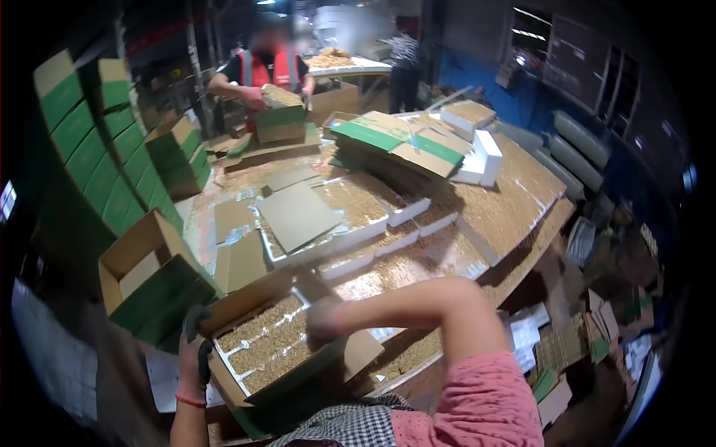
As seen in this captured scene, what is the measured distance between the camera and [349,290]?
68.1cm

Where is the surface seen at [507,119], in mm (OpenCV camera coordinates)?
(2115, -1334, 2284)

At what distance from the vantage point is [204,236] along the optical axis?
31.79 inches

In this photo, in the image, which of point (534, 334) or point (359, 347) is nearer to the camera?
point (359, 347)

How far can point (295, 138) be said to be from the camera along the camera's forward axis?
3.761 ft

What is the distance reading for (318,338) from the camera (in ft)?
1.235

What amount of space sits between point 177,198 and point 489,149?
142.3 centimetres

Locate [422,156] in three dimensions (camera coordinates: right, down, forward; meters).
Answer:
(0.223, -0.191, 0.646)

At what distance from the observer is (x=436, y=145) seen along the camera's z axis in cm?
69.1

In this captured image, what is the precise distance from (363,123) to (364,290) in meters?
0.586

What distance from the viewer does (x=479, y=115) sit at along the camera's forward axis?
1217mm

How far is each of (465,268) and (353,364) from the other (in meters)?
0.514

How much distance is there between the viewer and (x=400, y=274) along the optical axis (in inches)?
28.42

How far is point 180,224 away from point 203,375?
800 millimetres

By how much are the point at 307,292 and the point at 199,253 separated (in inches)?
22.04

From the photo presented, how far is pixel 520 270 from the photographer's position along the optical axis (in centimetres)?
77.1

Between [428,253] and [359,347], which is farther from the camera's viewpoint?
[428,253]

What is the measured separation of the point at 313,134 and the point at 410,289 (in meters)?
1.098

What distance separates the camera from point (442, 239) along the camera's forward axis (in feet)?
2.688

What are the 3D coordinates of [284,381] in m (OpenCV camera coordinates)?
(-0.148, 0.375, 0.417)

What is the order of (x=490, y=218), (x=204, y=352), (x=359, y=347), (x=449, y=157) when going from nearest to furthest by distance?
(x=204, y=352) → (x=359, y=347) → (x=449, y=157) → (x=490, y=218)

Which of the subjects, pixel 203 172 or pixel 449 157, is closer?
pixel 449 157

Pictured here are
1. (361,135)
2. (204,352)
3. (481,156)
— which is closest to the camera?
(204,352)
